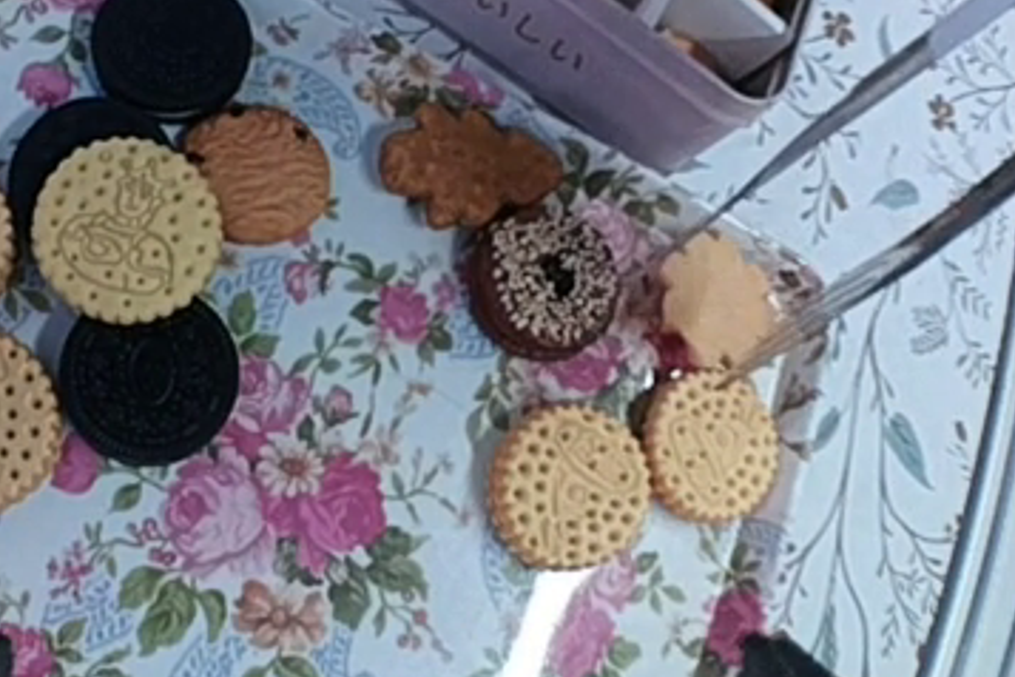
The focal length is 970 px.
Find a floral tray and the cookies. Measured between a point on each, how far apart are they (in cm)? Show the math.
Floral tray: at (325, 647), depth: about 23.7 cm
Cookies: at (126, 228), depth: about 23.6 cm
Gap across the image: about 12.0 cm
Depth gap = 23.7 - 23.6 = 0.1 cm
Total distance = sqrt(gap across the image^2 + depth gap^2) = sqrt(12.0^2 + 0.1^2) = 12.0 cm
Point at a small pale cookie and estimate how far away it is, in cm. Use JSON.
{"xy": [715, 300], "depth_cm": 28.6}
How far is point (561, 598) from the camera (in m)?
0.258
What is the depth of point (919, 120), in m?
0.362
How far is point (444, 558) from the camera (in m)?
0.253
